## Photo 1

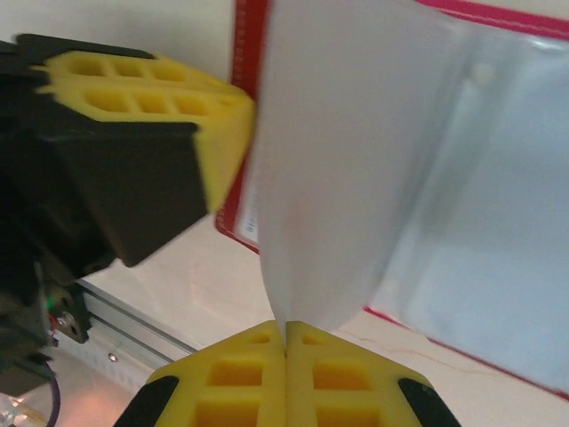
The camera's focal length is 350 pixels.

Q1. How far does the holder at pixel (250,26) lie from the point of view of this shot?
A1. 12.0 centimeters

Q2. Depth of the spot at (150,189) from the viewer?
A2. 10.0 centimeters

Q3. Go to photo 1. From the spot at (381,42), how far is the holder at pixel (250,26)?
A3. 4.6 centimeters

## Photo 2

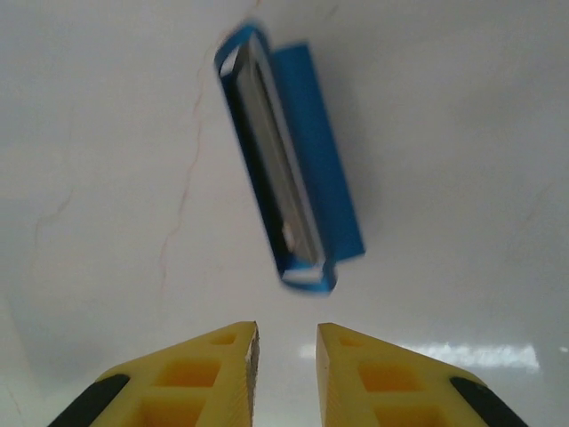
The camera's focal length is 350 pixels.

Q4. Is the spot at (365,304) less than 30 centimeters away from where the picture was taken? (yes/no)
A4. Yes

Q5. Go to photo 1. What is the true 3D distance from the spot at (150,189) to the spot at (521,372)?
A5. 15.3 centimeters

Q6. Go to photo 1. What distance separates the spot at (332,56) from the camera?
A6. 11.2 centimeters

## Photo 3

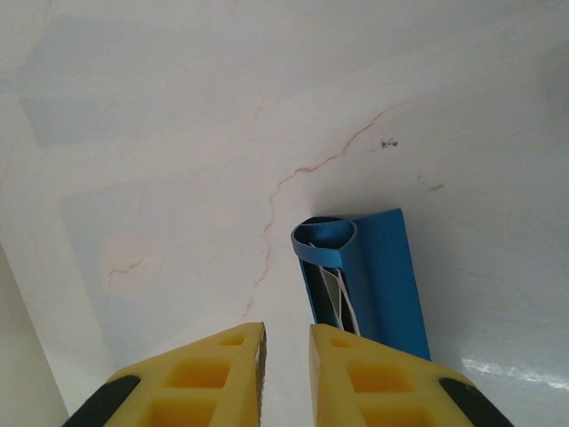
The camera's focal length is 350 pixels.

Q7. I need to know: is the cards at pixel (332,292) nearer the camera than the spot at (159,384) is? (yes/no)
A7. No

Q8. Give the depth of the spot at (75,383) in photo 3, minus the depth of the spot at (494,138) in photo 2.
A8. 42.1 centimeters

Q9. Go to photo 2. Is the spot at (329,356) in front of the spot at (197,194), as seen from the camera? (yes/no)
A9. Yes

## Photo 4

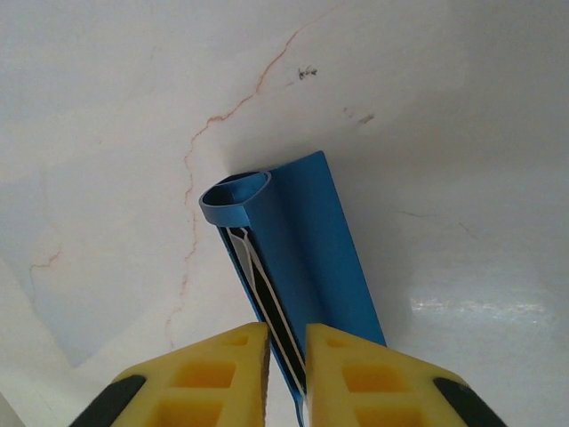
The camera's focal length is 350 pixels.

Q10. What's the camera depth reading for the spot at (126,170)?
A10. 17.5 centimeters

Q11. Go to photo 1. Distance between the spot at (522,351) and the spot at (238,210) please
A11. 12.7 centimeters

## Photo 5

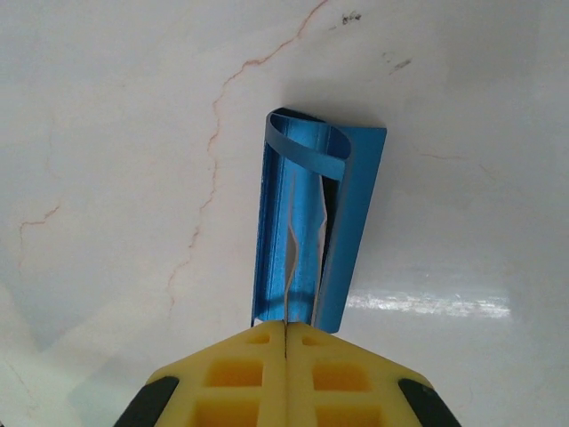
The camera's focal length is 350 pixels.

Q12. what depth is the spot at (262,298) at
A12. 17.2 centimeters

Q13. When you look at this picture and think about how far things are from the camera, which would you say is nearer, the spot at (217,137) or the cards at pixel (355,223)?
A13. The cards at pixel (355,223)

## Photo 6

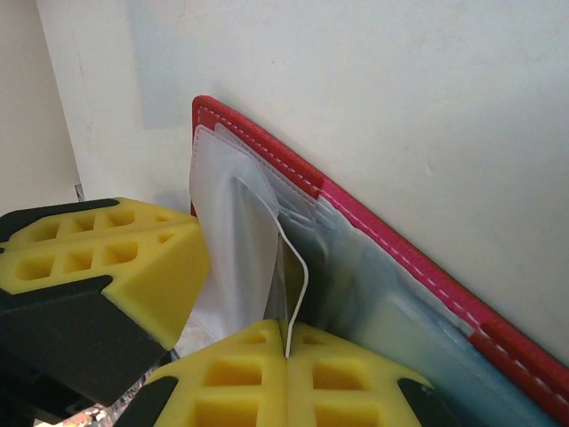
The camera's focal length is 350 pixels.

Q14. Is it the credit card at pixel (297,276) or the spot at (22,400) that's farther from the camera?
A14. The spot at (22,400)

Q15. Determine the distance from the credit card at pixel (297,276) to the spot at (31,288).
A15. 7.4 centimeters

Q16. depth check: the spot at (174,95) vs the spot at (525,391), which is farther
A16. The spot at (174,95)

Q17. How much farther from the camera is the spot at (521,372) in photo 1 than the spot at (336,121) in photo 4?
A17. 2.3 centimeters

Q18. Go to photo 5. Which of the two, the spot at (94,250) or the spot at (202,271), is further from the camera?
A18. The spot at (94,250)

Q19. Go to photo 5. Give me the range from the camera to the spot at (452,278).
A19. 14.1 centimeters

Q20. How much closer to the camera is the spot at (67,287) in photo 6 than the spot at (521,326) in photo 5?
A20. 3.9 centimeters

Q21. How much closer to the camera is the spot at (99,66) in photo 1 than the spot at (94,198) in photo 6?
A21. 32.6 centimeters

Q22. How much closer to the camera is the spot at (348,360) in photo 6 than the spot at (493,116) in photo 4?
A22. 2.1 centimeters

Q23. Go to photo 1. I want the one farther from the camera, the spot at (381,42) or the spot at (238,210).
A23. The spot at (238,210)

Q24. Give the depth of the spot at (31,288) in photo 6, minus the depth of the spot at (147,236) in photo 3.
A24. -17.4 centimeters

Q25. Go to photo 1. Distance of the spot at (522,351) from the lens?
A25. 13.1 centimeters

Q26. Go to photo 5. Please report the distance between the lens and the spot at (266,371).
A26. 6.7 centimeters

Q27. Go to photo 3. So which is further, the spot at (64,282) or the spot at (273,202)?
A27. The spot at (64,282)

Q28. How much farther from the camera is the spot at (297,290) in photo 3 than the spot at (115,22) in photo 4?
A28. 4.7 centimeters

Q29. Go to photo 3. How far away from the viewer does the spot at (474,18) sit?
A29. 10.6 centimeters

